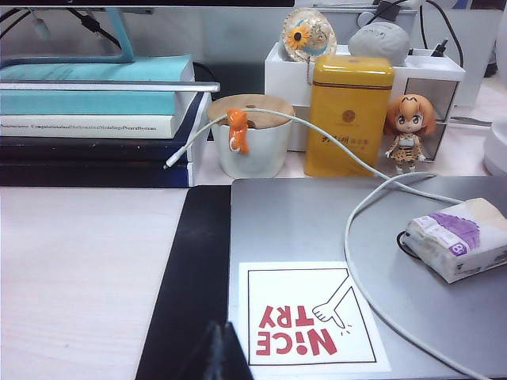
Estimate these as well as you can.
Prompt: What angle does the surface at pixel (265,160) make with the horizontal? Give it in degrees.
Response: 79

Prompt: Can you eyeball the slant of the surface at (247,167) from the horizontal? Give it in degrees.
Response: 77

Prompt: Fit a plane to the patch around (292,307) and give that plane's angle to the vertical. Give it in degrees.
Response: 89

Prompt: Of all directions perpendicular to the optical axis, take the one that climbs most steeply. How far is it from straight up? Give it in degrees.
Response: 32

